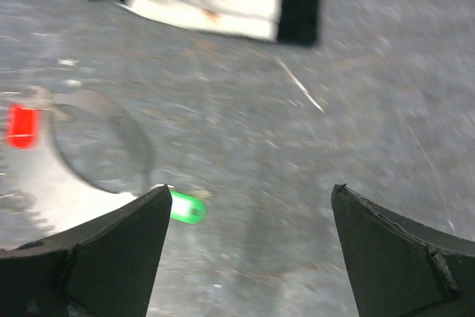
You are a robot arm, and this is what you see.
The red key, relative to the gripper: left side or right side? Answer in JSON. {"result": "left"}
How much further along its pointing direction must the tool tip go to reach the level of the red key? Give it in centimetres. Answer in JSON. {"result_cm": 12}
